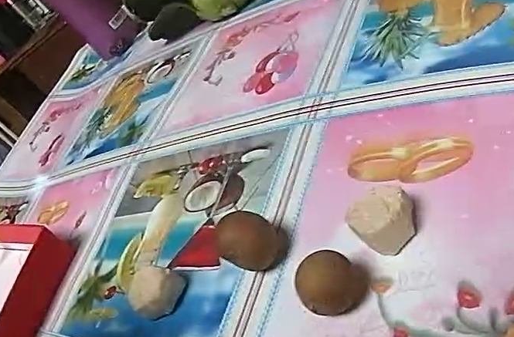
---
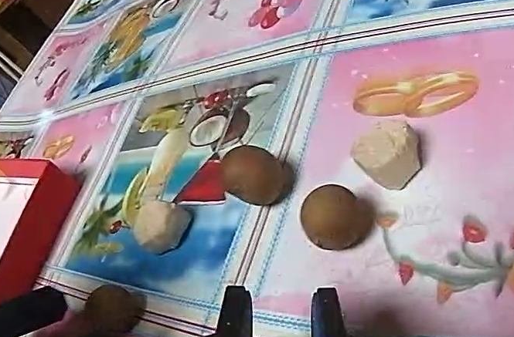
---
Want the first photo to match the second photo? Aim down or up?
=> Down
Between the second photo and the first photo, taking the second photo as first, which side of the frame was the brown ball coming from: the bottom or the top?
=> The top
